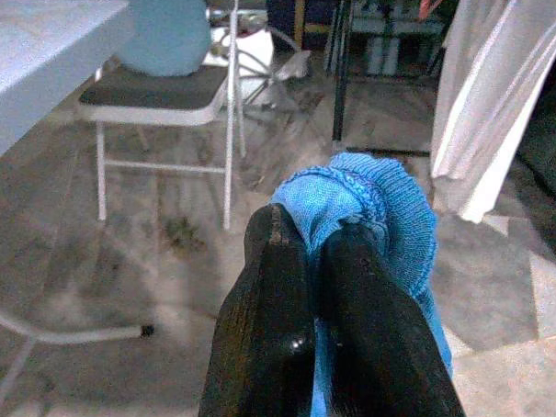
(1) Need to know how much deeper the point at column 164, row 381 is than the point at column 93, row 58. Use a full sentence.
Solution: Taking the point at column 93, row 58 as the reference, the point at column 164, row 381 is farther away by 35.4 cm.
(2) Judging from the image, how far is the point at column 136, row 358 from the point at column 41, row 308? Use a full sentence.
Solution: distance from the point at column 136, row 358 to the point at column 41, row 308 is roughly 28.2 cm
(3) From the camera's viewpoint, is the point at column 106, row 227 closer in than the point at column 16, row 100? (Y/N)
Solution: N
(4) camera to the point at column 136, row 358 distance pls
Use a full sentence.
Solution: The point at column 136, row 358 has a depth from the camera of 85.1 cm.
